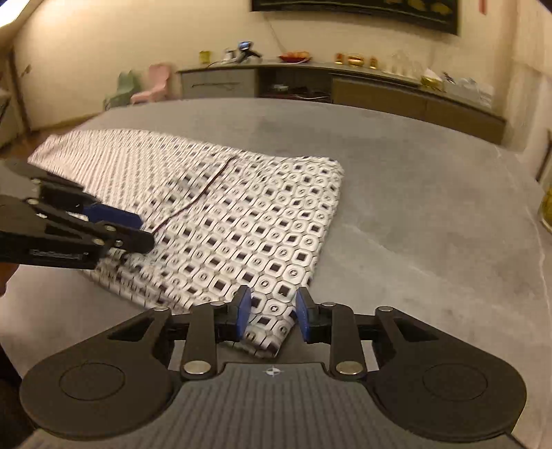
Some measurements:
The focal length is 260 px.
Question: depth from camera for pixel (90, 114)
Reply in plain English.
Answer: The camera's distance to pixel (90, 114) comes out to 229 cm.

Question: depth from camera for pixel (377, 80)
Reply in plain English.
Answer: The camera's distance to pixel (377, 80) comes out to 138 cm.

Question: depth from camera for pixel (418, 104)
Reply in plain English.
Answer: The camera's distance to pixel (418, 104) comes out to 134 cm.

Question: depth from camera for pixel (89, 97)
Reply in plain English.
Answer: The camera's distance to pixel (89, 97) comes out to 213 cm.

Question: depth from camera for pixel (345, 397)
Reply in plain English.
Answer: The camera's distance to pixel (345, 397) comes out to 5 cm.

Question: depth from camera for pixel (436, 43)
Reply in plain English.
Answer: The camera's distance to pixel (436, 43) comes out to 120 cm.

